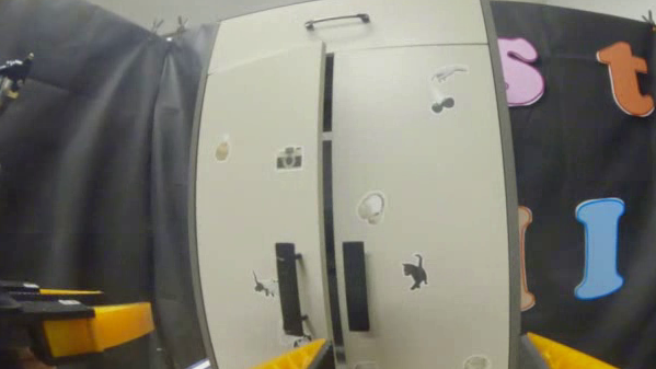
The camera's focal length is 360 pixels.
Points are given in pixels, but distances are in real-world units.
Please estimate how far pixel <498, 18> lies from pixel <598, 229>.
78.5 centimetres
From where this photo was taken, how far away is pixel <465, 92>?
48.7 centimetres
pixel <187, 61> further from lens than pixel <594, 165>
Yes
